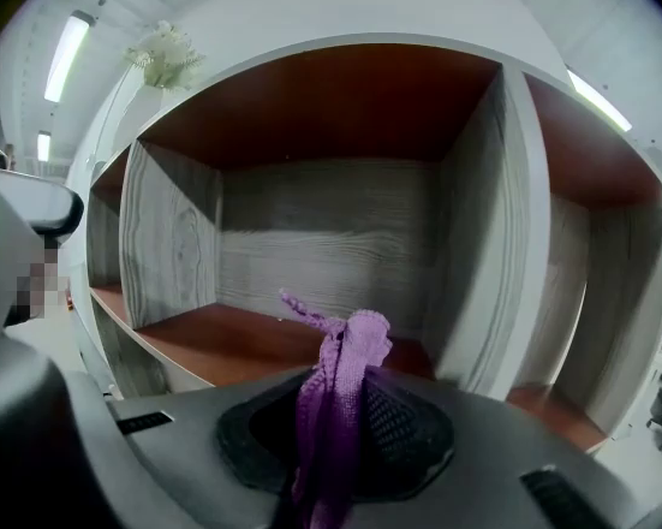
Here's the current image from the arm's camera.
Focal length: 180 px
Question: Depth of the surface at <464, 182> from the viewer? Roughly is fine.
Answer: 11 centimeters.

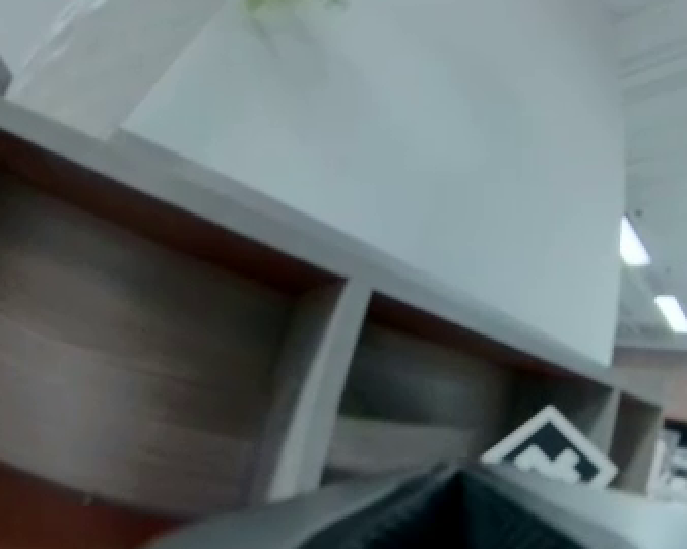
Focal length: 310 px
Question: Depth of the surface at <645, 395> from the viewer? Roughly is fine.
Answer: 25 centimeters.

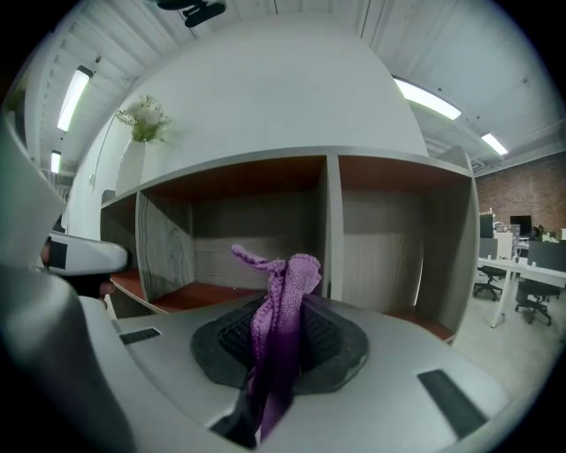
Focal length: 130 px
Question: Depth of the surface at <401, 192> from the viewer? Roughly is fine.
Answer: 22 centimeters.

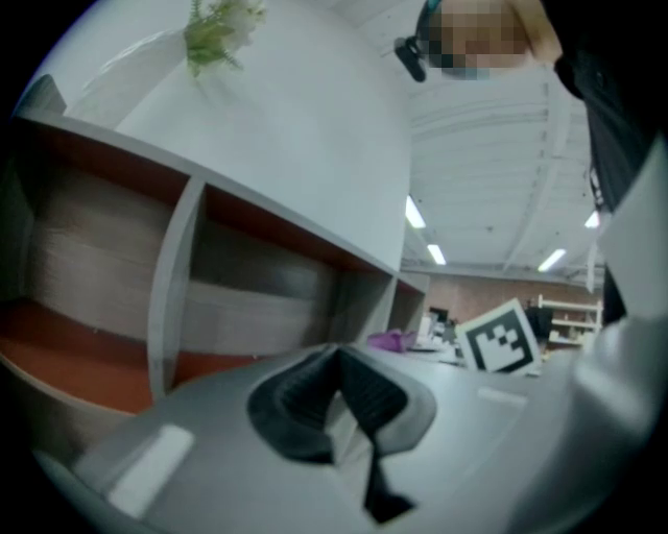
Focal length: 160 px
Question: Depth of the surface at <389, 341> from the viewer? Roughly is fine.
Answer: 21 centimeters.

